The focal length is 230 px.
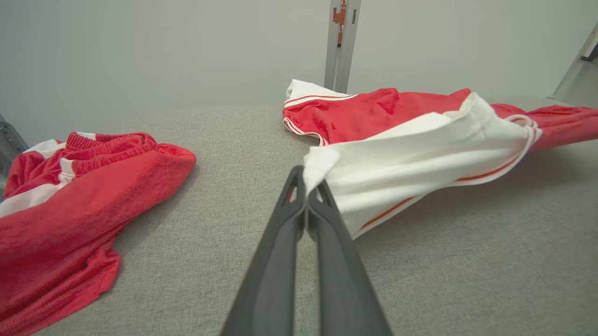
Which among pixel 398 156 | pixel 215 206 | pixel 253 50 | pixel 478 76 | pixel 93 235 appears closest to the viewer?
pixel 398 156

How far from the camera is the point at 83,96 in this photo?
64.0 centimetres

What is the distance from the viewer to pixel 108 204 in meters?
0.165

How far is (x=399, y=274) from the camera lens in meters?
0.179

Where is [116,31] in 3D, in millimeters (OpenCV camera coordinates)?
(-467, -331, 564)

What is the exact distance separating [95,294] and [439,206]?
30.3cm

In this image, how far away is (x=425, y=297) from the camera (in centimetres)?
16.7

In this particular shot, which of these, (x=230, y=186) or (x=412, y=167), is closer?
(x=412, y=167)

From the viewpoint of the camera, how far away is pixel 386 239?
0.656ft

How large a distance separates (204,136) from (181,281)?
7.95 inches

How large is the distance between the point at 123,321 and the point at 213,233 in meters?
0.082

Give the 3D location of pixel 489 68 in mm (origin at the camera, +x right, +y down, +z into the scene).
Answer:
(681, -329, 790)

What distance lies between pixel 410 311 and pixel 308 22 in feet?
2.227

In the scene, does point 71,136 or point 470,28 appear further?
point 470,28

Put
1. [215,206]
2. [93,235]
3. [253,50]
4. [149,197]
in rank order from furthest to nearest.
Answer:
[253,50] > [215,206] > [149,197] > [93,235]

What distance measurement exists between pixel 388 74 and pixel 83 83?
2.991 ft

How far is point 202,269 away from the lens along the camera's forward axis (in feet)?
0.583

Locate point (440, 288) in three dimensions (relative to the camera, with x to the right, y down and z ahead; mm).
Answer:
(109, 99, 172)

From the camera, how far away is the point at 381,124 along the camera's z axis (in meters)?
0.305

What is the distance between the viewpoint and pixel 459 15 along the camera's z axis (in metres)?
0.667

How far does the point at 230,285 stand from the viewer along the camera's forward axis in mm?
169

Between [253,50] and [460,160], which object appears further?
[253,50]

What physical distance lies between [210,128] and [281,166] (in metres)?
0.145
